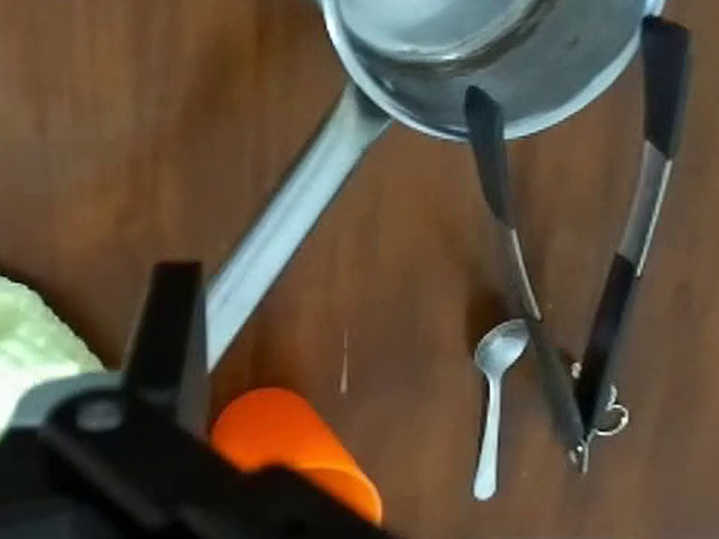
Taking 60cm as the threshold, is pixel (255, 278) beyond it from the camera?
no
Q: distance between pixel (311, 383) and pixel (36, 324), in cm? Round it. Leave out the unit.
16
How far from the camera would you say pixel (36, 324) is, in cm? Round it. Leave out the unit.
52
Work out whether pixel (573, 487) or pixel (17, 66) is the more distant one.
pixel (573, 487)
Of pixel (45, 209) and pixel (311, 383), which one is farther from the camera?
pixel (311, 383)
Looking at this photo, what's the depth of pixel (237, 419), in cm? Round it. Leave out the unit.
59
